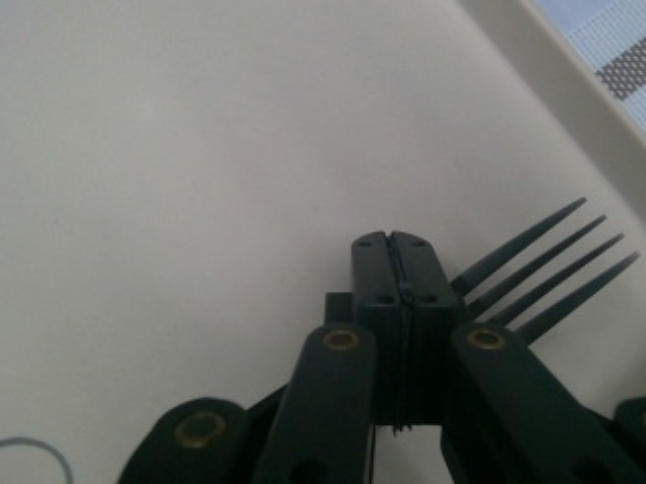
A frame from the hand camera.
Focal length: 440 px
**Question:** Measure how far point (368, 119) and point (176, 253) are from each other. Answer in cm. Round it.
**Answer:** 6 cm

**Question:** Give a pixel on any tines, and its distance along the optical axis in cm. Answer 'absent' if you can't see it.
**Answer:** (535, 267), 11 cm

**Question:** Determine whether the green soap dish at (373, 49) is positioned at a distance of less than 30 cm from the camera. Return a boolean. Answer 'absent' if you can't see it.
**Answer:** absent

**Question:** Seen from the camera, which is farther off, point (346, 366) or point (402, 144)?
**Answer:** Point (402, 144)

